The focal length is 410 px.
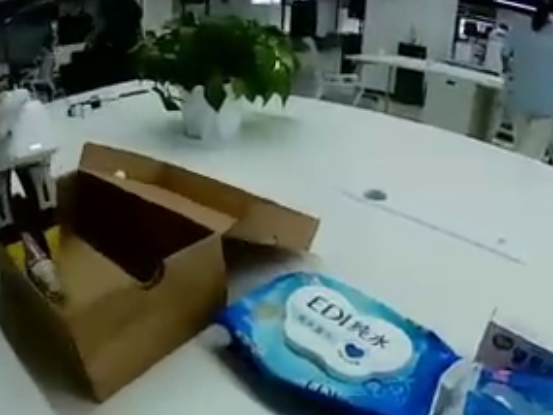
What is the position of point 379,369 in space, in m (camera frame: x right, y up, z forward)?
(0.075, -0.117, 0.274)

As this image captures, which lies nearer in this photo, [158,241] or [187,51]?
[158,241]

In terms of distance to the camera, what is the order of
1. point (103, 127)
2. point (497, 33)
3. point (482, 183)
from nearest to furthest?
1. point (482, 183)
2. point (103, 127)
3. point (497, 33)

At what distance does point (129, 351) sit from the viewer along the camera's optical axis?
0.969 ft

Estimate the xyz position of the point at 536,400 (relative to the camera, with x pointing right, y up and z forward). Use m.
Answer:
(0.175, -0.123, 0.211)

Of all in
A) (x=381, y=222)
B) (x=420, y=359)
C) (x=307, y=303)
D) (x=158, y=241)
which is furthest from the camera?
(x=381, y=222)

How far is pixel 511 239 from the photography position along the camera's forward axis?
1.742 feet

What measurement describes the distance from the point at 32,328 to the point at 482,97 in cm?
335.1

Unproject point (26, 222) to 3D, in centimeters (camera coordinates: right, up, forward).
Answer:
(-29.1, -0.4, 41.3)

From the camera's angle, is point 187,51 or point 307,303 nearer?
point 307,303

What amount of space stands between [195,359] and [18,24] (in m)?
6.840

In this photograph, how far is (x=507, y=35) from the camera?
90.37 inches

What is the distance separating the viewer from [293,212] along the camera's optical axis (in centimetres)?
41.5

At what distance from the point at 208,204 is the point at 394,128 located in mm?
649

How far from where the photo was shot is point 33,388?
0.954 feet

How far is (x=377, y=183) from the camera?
0.693 meters

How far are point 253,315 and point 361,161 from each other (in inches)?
20.85

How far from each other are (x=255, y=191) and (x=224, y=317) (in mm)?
344

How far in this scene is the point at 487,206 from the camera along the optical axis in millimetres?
628

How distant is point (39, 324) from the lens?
341mm

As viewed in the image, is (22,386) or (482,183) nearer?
(22,386)

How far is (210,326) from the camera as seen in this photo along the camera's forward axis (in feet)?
1.213

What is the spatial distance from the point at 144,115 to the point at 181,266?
98.2cm
